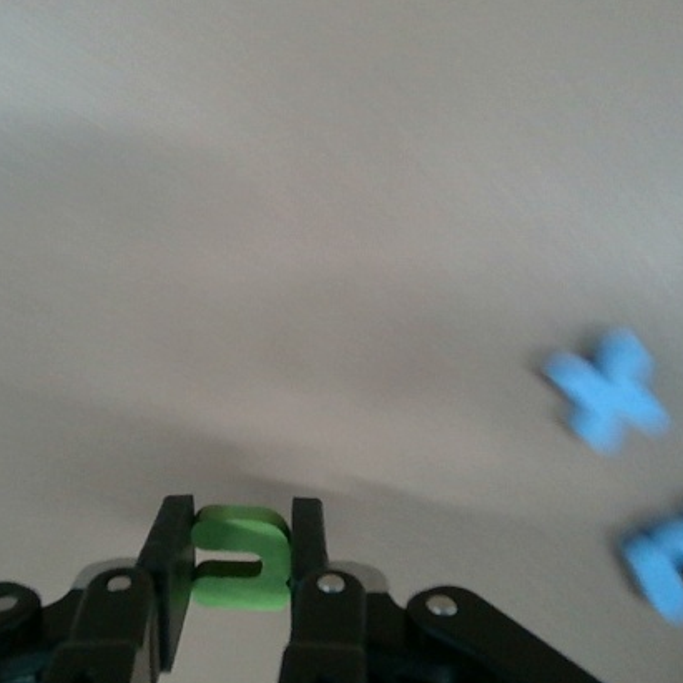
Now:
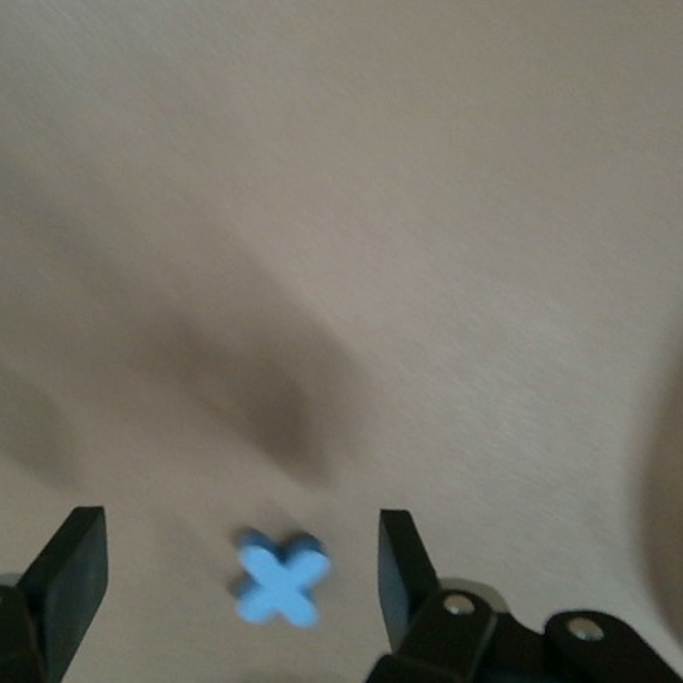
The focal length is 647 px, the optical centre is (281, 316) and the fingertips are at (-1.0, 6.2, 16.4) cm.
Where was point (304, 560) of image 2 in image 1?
[618, 357]
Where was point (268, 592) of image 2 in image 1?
[601, 405]
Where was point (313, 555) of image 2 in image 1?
[623, 347]
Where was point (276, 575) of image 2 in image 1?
[600, 386]
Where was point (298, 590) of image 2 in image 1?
[632, 388]
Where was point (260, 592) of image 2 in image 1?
[594, 406]
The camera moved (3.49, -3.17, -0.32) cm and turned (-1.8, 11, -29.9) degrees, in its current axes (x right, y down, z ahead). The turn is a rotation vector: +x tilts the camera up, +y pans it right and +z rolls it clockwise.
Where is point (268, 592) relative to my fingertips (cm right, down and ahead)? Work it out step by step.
In image 1: (601, 405)
Lens distortion: small
Corrected for the turn = (601, 405) rotated by (1.8, -11, 29.9) degrees = (388, 487)
Shift in x = 388 − 268 = 120 px
Pixels from centre = 388 − 281 = 107 px
Depth = (focal length × move right − pixels from centre × move ahead) / shift = (647 × 3.49 − 107 × (-0.32)) / 120 = (2258.03 − (-34.24)) / 120 = 2292.27 / 120 = 19.1 cm
Right of the camera = (x − centre x) × depth / focal length = (268 − 281) × 19.1 / 647 = -0.4 cm
Down from the camera = (y − centre y) × depth / focal length = (592 − 316) × 19.1 / 647 = 8.1 cm
From the fingertips = (right, down, depth) − fingertips = (-0.4, 8.1, 19.1) − (-1.0, 6.2, 16.4) = (0.6, 1.9, 2.7) cm
Between the fingers? no
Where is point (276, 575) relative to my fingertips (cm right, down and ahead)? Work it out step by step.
In image 1: (600, 386)
Lens distortion: small
Corrected for the turn = (600, 386) rotated by (1.8, -11, 29.9) degrees = (396, 471)
Shift in x = 396 − 276 = 120 px
Pixels from centre = 396 − 281 = 115 px
Depth = (focal length × move right − pixels from centre × move ahead) / shift = (647 × 3.49 − 115 × (-0.32)) / 120 = (2258.03 − (-36.8)) / 120 = 2294.83 / 120 = 19.1 cm
Right of the camera = (x − centre x) × depth / focal length = (276 − 281) × 19.1 / 647 = -0.1 cm
Down from the camera = (y − centre y) × depth / focal length = (575 − 316) × 19.1 / 647 = 7.6 cm
From the fingertips = (right, down, depth) − fingertips = (-0.1, 7.6, 19.1) − (-1.0, 6.2, 16.4) = (0.9, 1.4, 2.7) cm
Between the fingers? no
